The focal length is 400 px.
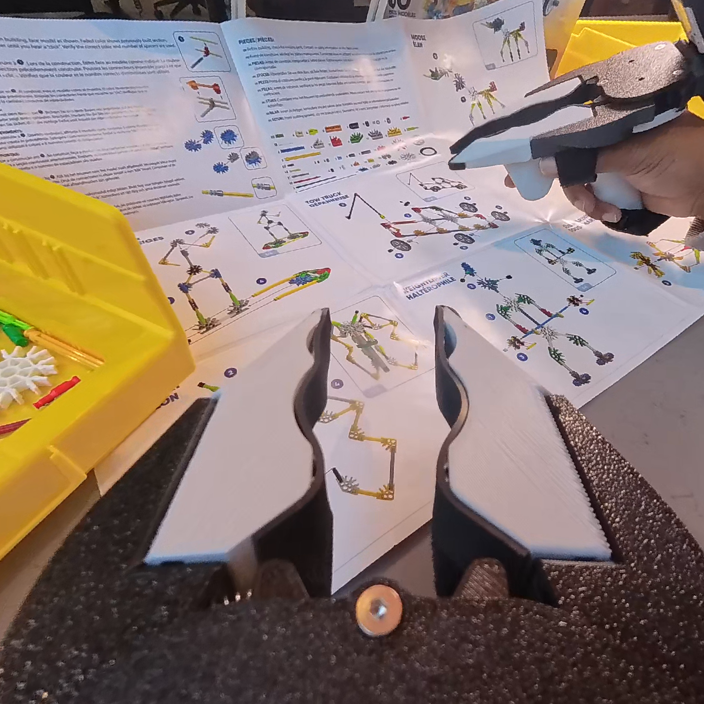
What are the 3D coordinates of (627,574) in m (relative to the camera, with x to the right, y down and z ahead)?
(0.041, 0.034, 0.056)

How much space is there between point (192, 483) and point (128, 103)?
0.340m

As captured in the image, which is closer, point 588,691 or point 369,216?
point 588,691

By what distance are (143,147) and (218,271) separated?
4.60 inches

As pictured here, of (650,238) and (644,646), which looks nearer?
(644,646)

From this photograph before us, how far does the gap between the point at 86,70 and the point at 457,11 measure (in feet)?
1.307

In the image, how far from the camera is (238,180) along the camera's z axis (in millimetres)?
350

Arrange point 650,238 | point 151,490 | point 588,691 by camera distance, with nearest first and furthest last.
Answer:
point 588,691 → point 151,490 → point 650,238

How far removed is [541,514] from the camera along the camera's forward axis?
0.215ft

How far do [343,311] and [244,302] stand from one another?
0.065 metres

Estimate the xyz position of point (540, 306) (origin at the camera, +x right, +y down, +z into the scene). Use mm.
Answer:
(137, -32, 279)

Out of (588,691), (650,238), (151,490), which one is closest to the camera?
(588,691)

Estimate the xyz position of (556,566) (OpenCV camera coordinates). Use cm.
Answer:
(3.1, 3.3, 5.8)

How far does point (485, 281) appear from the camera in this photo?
0.297 meters

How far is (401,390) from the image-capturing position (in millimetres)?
228

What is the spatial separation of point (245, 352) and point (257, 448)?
0.552 feet

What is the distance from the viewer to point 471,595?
0.056 m

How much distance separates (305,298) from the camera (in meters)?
0.278

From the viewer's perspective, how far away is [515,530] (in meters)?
0.063

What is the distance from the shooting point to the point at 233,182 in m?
0.347

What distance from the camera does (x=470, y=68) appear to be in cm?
45.4

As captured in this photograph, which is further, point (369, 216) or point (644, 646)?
point (369, 216)

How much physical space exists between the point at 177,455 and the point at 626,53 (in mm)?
374
